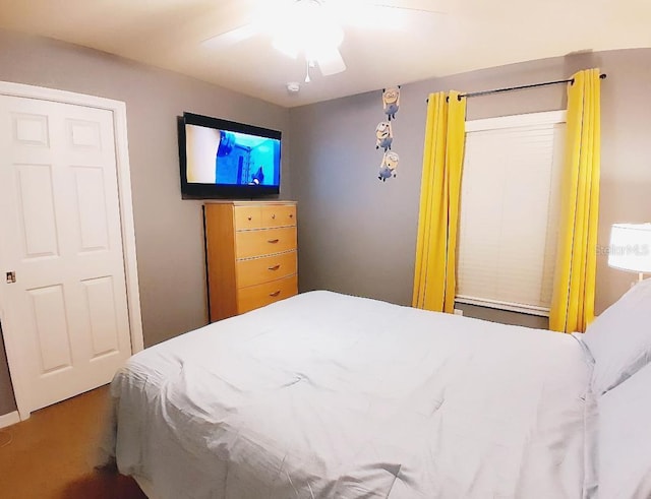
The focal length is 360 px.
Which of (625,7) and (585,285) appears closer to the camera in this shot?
(625,7)

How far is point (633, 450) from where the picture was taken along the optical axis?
0.83 m

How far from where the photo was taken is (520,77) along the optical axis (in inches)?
106

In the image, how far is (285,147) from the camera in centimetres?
404

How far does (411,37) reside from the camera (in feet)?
7.32

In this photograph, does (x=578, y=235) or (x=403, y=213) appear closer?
(x=578, y=235)

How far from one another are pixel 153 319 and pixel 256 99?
234 centimetres

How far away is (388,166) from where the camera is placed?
132 inches

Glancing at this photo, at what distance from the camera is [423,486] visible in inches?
34.3

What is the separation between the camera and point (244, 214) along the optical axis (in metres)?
3.05

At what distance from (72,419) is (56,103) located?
6.76 ft

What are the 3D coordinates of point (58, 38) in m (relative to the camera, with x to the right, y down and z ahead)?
(-1.69, -1.34, 2.25)

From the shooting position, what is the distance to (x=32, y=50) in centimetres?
219

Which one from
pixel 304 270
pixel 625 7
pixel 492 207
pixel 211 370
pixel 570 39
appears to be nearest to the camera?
pixel 211 370

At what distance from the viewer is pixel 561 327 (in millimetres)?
2574

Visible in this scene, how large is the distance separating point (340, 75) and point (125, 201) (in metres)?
1.98

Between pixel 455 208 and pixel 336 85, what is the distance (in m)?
1.53

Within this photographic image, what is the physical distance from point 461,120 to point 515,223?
0.94m

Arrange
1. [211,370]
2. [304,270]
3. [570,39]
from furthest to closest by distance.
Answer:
[304,270] > [570,39] > [211,370]

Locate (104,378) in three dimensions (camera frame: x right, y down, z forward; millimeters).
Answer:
(-1692, 988, 2717)

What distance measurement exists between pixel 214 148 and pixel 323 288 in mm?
1821

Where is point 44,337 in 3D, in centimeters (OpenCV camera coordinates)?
(-189, 59, 239)

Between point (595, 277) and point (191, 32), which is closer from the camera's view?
point (191, 32)
